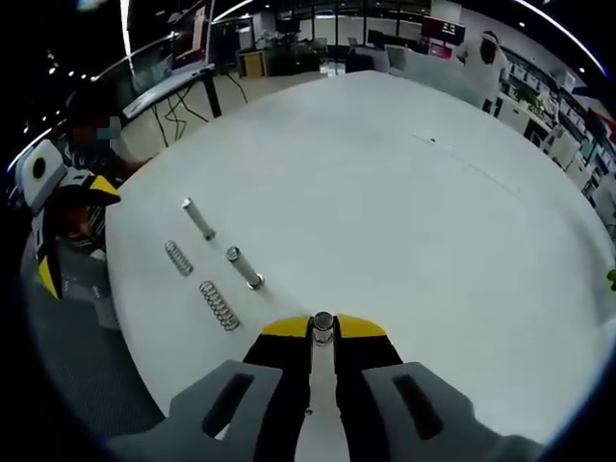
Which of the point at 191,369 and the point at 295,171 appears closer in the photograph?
the point at 191,369

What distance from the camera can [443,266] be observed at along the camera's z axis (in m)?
0.183

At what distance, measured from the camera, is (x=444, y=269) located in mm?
180

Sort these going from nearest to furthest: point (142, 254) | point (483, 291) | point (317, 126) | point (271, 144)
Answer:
point (483, 291) < point (142, 254) < point (271, 144) < point (317, 126)

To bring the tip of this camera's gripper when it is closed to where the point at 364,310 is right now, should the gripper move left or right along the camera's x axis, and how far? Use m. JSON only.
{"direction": "right", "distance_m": 0.039}

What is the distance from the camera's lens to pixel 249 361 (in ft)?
0.202

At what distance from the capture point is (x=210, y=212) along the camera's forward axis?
24.5 cm

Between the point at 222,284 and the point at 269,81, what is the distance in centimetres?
440.2

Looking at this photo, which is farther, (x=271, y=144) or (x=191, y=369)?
(x=271, y=144)

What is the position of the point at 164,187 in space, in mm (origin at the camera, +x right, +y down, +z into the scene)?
(-277, -77, 293)

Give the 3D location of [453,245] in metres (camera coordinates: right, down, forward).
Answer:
(0.159, 0.019, 0.196)

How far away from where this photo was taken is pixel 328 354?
0.144 m

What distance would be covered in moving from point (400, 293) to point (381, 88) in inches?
27.93

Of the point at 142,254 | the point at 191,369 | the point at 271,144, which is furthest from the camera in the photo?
the point at 271,144

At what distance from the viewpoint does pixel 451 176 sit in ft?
0.886

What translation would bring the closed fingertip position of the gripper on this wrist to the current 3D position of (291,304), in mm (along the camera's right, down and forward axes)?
(-26, 5, 46)

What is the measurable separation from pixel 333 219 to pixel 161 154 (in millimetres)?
466

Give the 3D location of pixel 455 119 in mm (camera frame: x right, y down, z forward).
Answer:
(421, -330, 439)

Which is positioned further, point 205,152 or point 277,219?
point 205,152

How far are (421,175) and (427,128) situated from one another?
0.211 meters

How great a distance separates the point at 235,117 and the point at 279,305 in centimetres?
47.8

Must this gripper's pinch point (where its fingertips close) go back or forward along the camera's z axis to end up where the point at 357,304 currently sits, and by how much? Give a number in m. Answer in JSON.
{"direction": "forward", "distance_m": 0.043}

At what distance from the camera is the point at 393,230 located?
0.213m

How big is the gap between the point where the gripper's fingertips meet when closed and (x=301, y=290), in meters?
0.057

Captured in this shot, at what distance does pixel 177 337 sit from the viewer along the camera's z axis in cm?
14.9

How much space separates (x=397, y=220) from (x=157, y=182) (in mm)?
423

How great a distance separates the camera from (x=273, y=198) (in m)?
0.251
